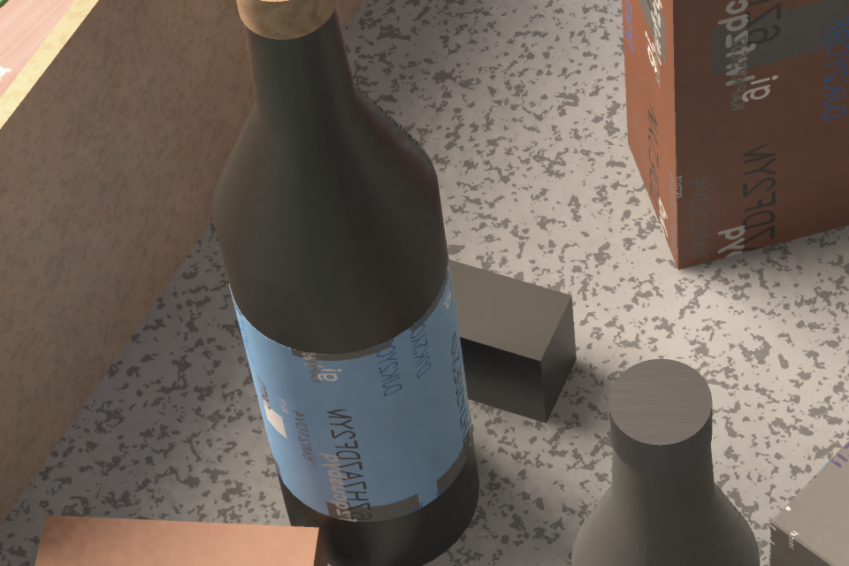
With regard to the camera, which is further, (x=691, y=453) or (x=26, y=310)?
(x=26, y=310)

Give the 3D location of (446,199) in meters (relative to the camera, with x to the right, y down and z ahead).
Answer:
(0.009, -0.035, 1.118)

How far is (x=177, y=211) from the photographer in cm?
108.9

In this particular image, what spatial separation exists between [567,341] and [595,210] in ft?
0.278

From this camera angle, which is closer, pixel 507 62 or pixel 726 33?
pixel 726 33

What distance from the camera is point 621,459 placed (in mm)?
784

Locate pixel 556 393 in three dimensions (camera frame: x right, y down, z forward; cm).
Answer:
(5.2, 4.4, 105.0)

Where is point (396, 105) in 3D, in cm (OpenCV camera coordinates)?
(-1.2, -7.7, 115.0)

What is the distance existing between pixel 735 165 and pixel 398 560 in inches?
7.96

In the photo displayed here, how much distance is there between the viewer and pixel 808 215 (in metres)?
1.078

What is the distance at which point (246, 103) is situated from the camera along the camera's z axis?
111.3cm

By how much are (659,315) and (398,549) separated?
6.07 inches

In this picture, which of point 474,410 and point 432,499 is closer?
point 432,499

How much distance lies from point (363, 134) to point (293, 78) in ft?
0.136

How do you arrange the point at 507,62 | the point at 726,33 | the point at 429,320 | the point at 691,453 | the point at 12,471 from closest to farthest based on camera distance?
the point at 691,453 → the point at 429,320 → the point at 726,33 → the point at 12,471 → the point at 507,62

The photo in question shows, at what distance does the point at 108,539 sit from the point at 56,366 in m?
0.080

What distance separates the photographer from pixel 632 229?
110.0cm

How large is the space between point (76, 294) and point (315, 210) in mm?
212

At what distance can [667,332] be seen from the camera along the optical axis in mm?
1068

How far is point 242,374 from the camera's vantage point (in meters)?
1.075

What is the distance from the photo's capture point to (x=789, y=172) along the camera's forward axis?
1.052 m

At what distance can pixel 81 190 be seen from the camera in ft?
3.309

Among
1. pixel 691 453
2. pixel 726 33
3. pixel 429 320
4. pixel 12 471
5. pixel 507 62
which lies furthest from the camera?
pixel 507 62
